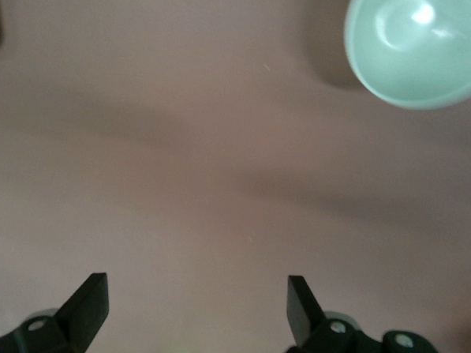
> The green bowl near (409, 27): lateral and vertical shift needed to align the TCP? Answer in a sentence.
Lining up the fingers on the green bowl means moving them 17.1 cm right and 17.0 cm up.
> After going 30 cm forward, am I still short of the green bowl? Return a boolean.
False
